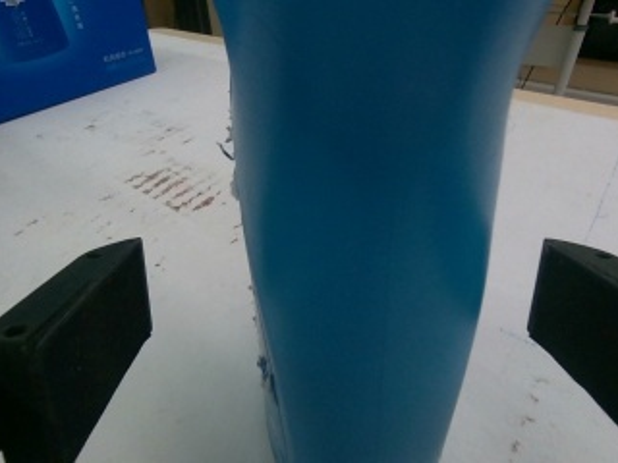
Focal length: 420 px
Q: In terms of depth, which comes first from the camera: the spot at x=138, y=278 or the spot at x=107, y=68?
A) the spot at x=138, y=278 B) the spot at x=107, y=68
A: A
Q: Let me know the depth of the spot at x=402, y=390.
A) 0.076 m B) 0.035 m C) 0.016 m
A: A
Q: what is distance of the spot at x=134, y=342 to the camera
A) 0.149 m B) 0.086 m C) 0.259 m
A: B
